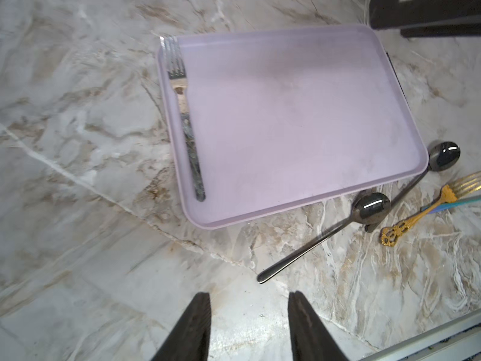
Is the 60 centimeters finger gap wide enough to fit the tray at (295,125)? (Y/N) Y
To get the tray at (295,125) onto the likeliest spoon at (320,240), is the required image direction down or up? down
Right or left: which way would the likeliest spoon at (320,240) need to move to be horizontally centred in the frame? left
